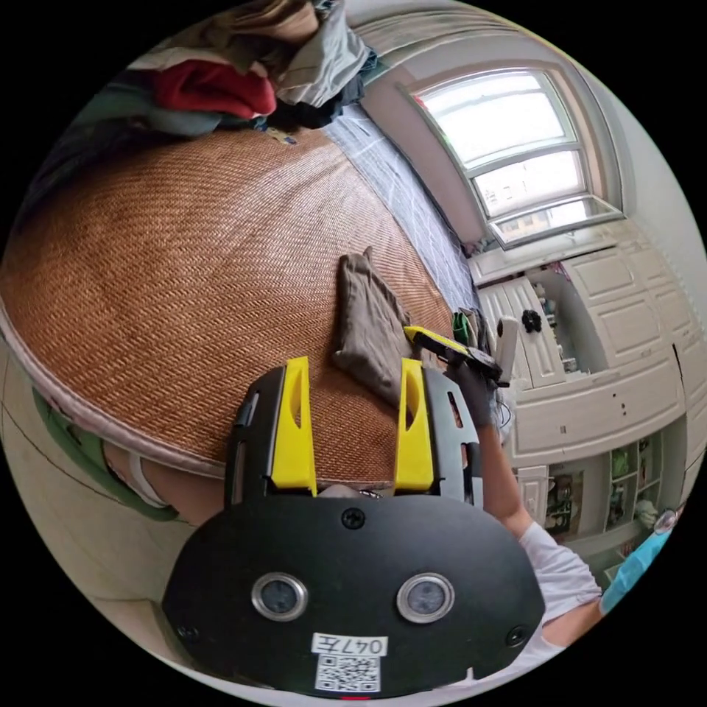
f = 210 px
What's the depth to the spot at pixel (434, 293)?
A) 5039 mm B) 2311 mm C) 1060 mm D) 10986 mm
B
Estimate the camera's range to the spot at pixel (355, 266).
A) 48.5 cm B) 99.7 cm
B
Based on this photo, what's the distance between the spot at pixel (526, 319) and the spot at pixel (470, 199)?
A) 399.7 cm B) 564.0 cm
A
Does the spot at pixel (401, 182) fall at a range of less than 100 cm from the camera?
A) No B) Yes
A
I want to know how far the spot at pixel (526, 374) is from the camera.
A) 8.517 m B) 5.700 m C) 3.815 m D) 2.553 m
C
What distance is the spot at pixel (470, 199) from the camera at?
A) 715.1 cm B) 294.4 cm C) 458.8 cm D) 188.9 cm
C
